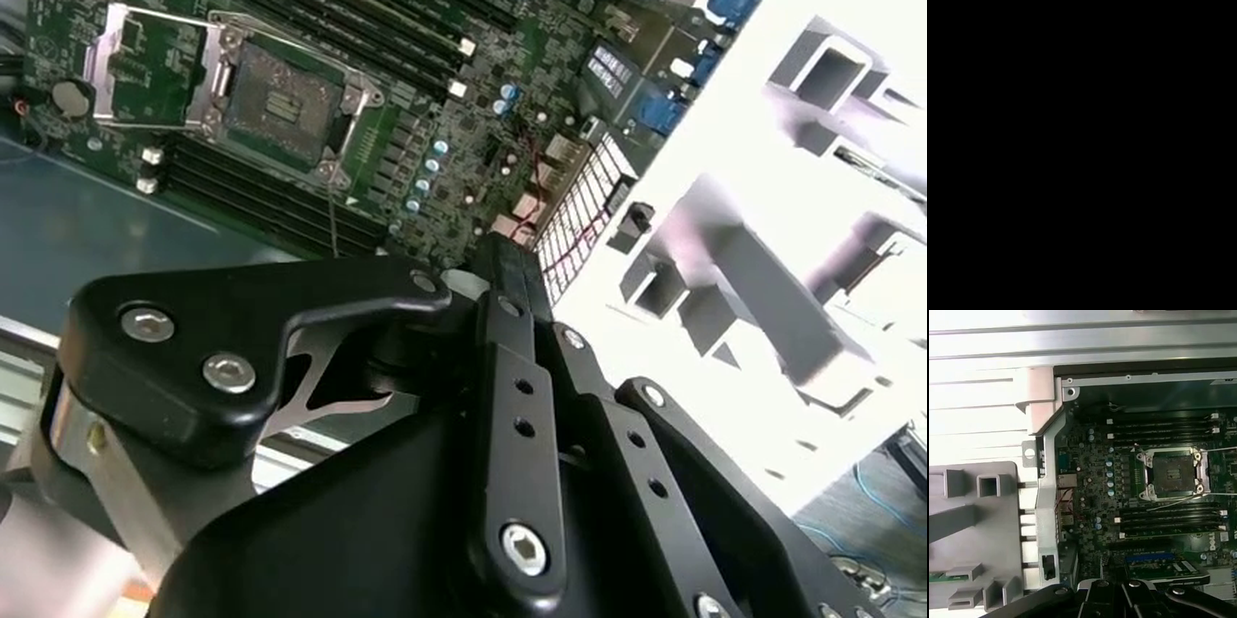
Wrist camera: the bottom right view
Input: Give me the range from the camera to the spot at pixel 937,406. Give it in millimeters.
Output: About 394 mm
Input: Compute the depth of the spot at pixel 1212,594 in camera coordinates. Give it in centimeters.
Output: About 34.7 cm
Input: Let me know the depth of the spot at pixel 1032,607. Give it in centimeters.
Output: About 9.1 cm
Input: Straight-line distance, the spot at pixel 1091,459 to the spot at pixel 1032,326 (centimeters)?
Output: About 22.5 cm
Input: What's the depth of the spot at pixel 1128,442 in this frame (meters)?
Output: About 0.359 m
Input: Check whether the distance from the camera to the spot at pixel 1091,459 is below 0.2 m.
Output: No
